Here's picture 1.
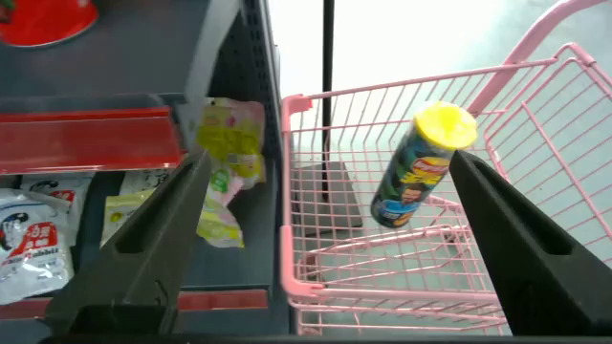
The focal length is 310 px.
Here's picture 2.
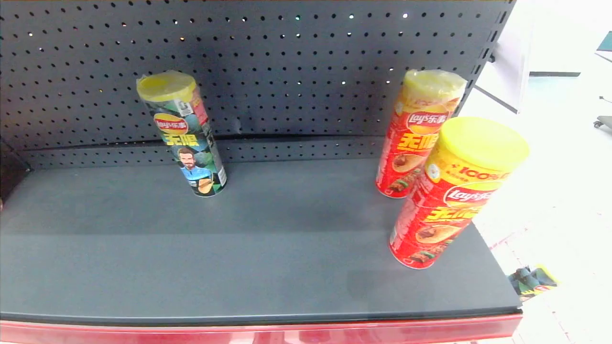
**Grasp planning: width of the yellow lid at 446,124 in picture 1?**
The yellow lid at 446,124 in picture 1 measures 2.3 inches across.

